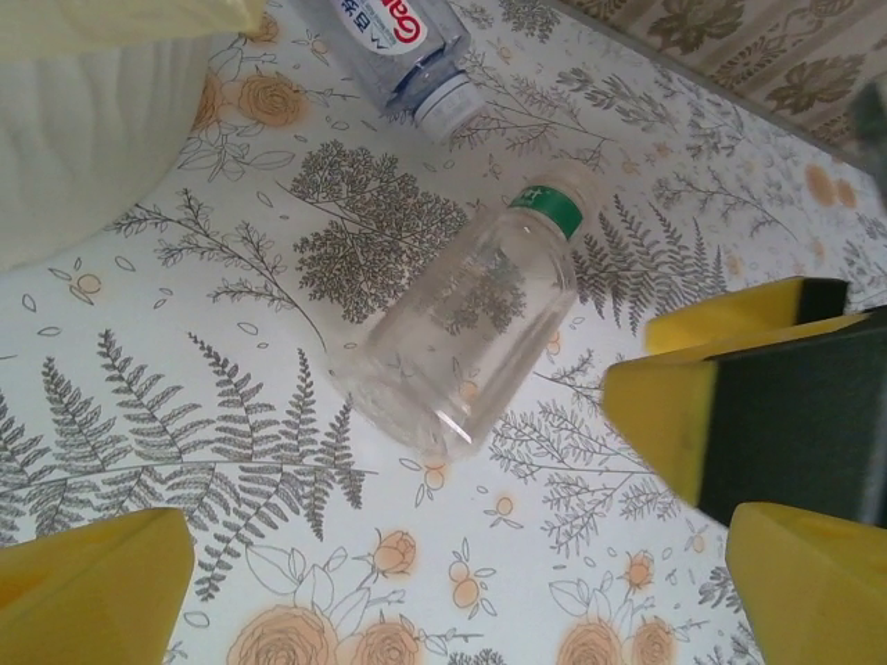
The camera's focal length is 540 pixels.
**How far do the fingertips need to slide left or right to match up with the blue Pocari Sweat bottle seen at x=402, y=47? (Unit: cm)**
Best guess: 2.4cm to the left.

**Vertical offset of the blue Pocari Sweat bottle seen at x=402, y=47 w.r.t. gripper axis, end-effector frame. (Unit: cm)**
Should be 8.2cm up.

**Report the distance the blue Pocari Sweat bottle seen at x=402, y=47 lies ahead of the fingertips along the gripper's heading. (Unit: cm)**
About 21.0cm along the axis.

